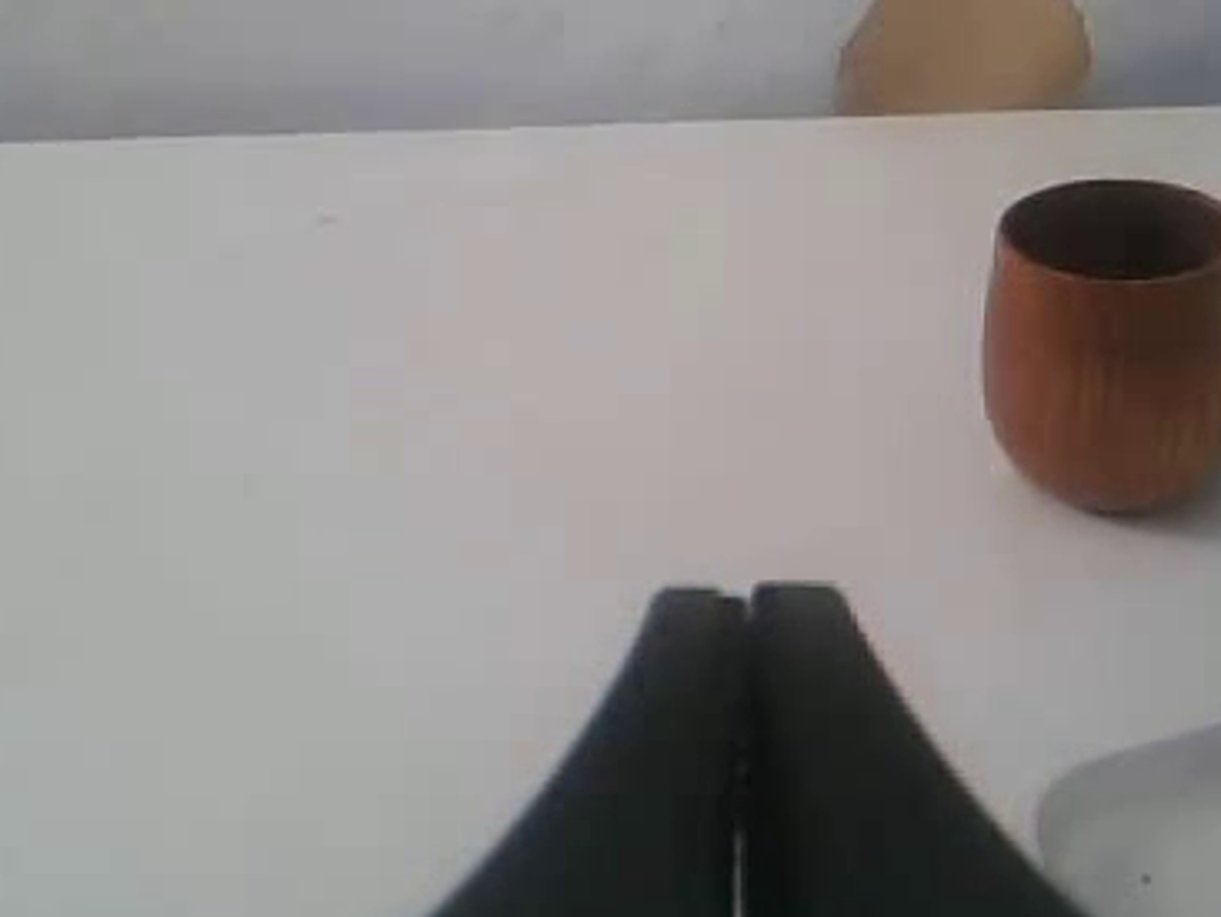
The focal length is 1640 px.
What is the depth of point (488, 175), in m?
0.721
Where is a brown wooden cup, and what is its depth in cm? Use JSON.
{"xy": [1119, 315], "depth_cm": 41.7}
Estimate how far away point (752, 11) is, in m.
0.759
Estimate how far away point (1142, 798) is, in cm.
35.8
